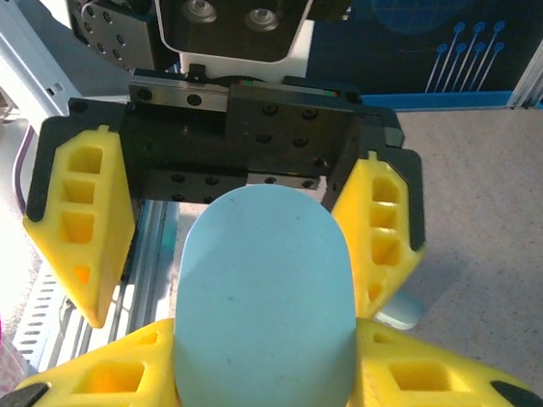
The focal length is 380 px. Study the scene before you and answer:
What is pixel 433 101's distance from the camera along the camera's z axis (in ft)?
2.519

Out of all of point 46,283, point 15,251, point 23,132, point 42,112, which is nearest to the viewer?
point 42,112

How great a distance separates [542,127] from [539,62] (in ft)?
0.447

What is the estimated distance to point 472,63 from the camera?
747 millimetres

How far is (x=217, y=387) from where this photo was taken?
76 millimetres

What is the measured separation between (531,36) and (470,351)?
2.027 ft

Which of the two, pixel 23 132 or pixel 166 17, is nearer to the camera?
pixel 166 17

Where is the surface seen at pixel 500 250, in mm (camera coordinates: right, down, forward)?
(313, 64, 522)

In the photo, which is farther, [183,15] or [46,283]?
[46,283]

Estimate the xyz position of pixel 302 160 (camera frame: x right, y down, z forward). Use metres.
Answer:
(0.014, -0.019, 0.172)

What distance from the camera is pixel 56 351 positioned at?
0.417 m

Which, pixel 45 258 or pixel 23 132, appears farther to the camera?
pixel 23 132

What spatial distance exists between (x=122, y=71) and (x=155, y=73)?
636 mm

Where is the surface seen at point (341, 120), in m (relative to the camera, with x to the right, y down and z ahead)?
(0.029, -0.034, 0.157)

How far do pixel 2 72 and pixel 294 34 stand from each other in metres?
0.374

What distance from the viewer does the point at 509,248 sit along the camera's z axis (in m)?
0.525

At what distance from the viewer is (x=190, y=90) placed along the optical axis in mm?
152

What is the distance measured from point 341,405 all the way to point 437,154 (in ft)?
2.110

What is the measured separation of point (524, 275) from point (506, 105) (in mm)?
454

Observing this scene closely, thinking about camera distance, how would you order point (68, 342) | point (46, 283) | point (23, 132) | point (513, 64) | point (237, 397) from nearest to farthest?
point (237, 397), point (68, 342), point (46, 283), point (23, 132), point (513, 64)

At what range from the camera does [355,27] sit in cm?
67.7

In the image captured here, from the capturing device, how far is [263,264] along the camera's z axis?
3.35 inches

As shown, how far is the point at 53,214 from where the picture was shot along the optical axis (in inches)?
4.63
